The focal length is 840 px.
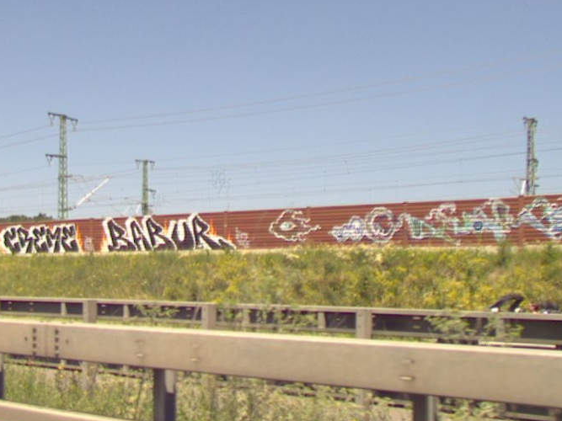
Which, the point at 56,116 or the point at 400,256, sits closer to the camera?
the point at 400,256

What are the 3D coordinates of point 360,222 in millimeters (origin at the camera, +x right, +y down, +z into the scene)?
(3600, 582, 41201)

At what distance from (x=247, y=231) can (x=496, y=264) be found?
1351 centimetres

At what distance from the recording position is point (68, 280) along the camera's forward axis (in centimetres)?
4548

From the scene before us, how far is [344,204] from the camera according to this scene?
41.6 metres

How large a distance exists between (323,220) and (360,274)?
5.21 metres

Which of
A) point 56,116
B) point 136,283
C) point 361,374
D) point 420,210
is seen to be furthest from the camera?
point 56,116

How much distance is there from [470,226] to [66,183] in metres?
36.3

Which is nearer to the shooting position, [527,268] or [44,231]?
[527,268]

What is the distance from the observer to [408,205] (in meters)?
40.0

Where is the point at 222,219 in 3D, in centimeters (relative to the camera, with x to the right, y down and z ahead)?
(-320, 47, 4523)

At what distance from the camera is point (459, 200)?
127 ft

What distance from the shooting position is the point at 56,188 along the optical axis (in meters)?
64.5

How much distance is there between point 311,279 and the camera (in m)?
37.7

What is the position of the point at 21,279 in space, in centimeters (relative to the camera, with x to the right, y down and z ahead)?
(-1523, 392, 4781)

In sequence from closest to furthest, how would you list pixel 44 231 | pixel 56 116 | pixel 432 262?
pixel 432 262 → pixel 44 231 → pixel 56 116

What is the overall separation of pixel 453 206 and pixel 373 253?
156 inches

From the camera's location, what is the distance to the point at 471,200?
38.6 m

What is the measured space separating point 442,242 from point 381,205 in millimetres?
3382

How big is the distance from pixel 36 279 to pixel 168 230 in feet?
27.3

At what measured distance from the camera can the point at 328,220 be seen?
42.1 metres

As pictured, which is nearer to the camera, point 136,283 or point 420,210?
point 420,210

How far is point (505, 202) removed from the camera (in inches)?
1489
